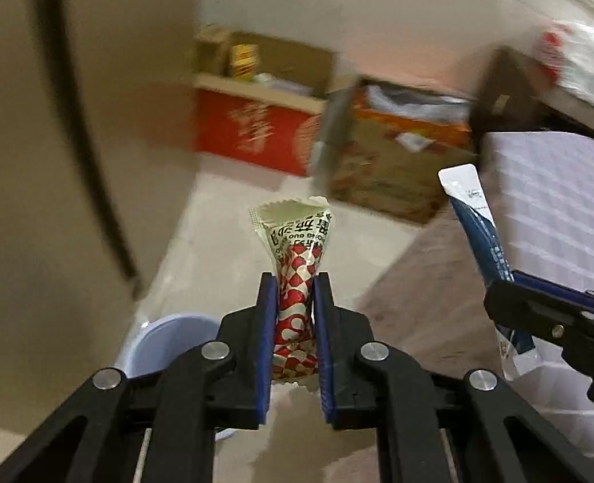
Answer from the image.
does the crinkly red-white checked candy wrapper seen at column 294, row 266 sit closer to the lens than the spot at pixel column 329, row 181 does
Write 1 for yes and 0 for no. 1
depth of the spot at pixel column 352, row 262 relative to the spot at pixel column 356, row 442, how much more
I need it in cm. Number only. 31.2
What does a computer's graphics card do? It processes and produces the images shown on the screen.
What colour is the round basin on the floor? The basin is light blue.
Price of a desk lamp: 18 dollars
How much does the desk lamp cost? The desk lamp costs 18 dollars.
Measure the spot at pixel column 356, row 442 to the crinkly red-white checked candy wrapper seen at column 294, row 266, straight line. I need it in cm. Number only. 82.9
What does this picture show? A black gripper holds a small patterned packet above a pale floor, with open cardboard boxes in the background and a cloth-covered surface on the right.
